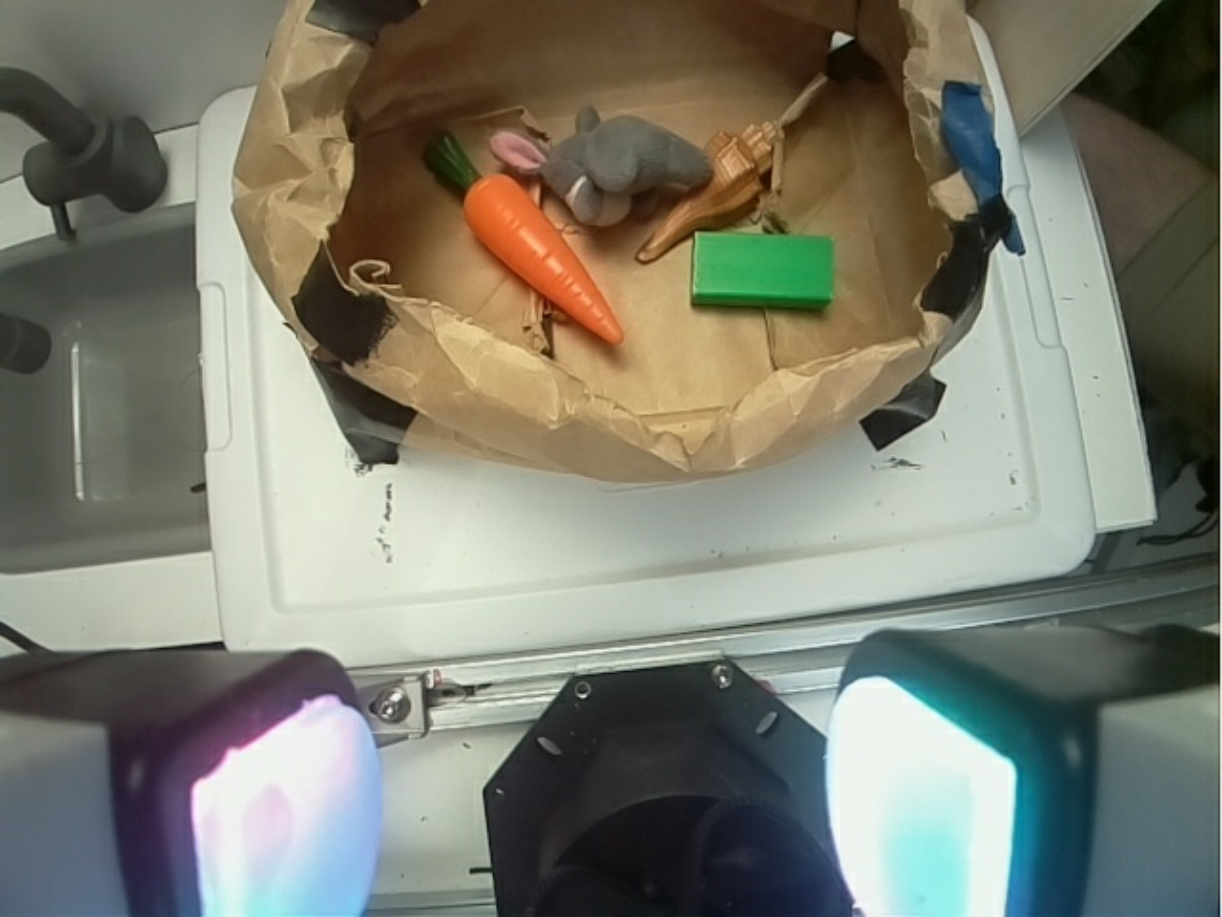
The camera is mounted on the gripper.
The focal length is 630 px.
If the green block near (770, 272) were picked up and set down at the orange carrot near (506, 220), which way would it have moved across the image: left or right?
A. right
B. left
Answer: B
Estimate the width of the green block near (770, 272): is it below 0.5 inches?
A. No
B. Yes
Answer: A
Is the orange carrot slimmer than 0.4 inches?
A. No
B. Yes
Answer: A
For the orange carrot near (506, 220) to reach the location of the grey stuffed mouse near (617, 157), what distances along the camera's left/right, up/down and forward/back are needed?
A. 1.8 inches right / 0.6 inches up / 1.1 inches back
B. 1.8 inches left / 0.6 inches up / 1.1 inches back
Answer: A
